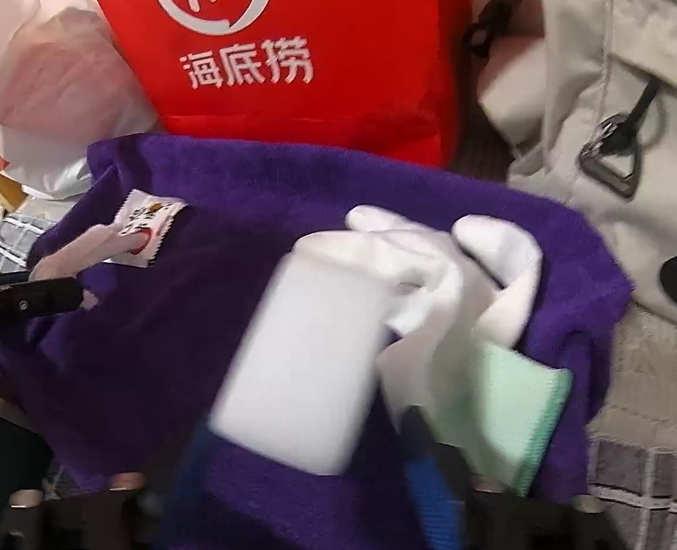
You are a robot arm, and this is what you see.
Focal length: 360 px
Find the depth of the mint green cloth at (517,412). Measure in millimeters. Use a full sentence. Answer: From the viewpoint of this photo, the mint green cloth at (517,412) is 106mm away.
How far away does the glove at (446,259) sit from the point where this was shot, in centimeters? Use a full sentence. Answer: Relative to the camera, the glove at (446,259) sits at a depth of 14.5cm.
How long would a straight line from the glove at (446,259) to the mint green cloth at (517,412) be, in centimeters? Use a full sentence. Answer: Measured in 3D, the distance from the glove at (446,259) to the mint green cloth at (517,412) is 6.7cm.
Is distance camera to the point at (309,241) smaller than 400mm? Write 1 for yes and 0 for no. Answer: 1
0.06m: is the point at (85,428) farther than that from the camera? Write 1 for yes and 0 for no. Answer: 1
